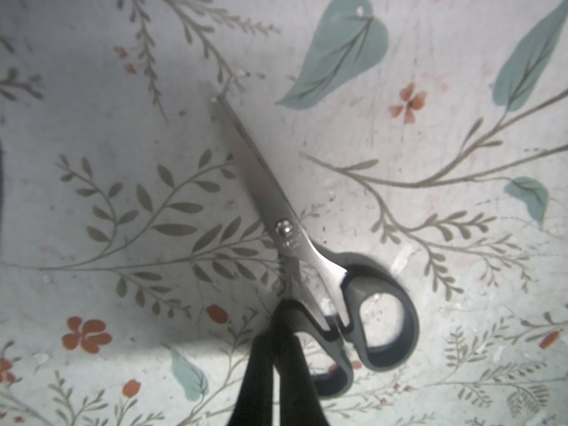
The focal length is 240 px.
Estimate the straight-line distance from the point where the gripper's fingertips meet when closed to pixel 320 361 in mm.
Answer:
23

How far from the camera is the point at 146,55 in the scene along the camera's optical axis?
0.060 meters

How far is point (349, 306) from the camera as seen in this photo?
0.092 meters

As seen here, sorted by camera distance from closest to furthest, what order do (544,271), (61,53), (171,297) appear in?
(61,53) < (171,297) < (544,271)

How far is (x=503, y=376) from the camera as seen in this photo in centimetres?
12.4

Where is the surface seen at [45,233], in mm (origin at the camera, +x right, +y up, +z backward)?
(-73, -6, -70)

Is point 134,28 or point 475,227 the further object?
point 475,227

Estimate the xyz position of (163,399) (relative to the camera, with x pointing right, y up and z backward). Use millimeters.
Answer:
(-51, -73, -98)

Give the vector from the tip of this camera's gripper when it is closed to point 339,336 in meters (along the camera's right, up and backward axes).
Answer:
(0.026, 0.003, -0.002)

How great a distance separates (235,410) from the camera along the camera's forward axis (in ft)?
0.197

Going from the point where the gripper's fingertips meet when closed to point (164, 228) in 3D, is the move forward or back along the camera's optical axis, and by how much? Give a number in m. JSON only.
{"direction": "back", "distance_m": 0.020}

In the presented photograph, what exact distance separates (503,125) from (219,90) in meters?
0.090

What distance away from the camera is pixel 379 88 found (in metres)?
0.071

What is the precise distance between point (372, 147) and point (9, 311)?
0.429 feet

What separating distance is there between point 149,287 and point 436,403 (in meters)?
0.146

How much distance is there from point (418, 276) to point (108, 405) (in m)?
0.135

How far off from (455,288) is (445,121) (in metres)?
0.063

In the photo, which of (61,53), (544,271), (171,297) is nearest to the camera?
(61,53)

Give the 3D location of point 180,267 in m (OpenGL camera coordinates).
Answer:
(-0.035, -0.017, -0.080)

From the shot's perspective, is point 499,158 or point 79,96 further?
point 499,158

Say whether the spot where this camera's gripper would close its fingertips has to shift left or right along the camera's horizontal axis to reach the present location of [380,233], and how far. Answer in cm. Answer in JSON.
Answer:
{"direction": "right", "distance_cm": 3.8}

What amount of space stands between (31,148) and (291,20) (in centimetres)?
7.7

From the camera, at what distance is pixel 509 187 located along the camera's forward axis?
3.47 inches

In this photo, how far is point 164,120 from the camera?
6.5 cm

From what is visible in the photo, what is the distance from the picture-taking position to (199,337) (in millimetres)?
90

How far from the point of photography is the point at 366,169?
0.078 m
